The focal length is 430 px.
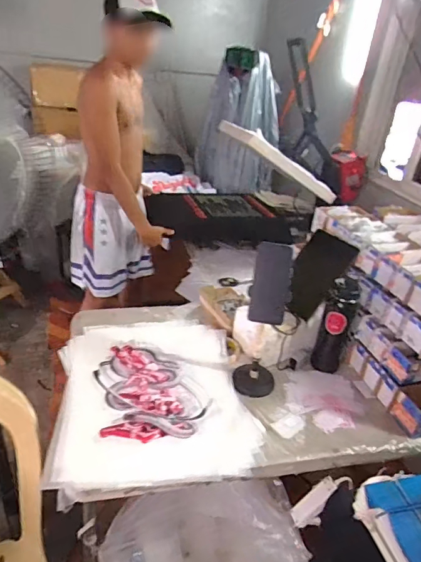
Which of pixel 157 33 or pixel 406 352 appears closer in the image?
pixel 406 352

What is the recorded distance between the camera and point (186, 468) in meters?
0.857

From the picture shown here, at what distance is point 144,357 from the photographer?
1141 millimetres

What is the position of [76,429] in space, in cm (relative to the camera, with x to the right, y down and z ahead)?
(-28.2, 31.3, 91.6)

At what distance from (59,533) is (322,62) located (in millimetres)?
2637

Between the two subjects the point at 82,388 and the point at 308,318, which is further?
the point at 308,318

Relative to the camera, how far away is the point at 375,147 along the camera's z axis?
6.895 ft

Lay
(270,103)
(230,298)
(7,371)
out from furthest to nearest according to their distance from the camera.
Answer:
(270,103) > (7,371) > (230,298)

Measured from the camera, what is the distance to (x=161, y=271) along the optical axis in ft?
8.004

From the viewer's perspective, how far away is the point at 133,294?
96.78 inches

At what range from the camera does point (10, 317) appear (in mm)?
2620

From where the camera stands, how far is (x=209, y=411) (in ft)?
3.269

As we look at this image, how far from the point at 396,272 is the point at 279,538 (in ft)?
2.362

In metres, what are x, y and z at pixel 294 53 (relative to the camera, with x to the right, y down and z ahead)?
(0.360, -0.972, 1.851)

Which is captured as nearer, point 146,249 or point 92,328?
point 92,328

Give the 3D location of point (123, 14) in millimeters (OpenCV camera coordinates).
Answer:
(-283, -864, 1406)

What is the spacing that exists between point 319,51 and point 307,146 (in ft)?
2.926

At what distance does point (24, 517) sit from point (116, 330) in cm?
49.1

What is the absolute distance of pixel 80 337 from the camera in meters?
1.188

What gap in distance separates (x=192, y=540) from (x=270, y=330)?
0.623 metres

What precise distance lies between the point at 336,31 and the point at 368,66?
0.423 meters

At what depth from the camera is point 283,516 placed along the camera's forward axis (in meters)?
1.143

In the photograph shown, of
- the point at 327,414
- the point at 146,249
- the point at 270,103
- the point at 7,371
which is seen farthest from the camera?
the point at 270,103
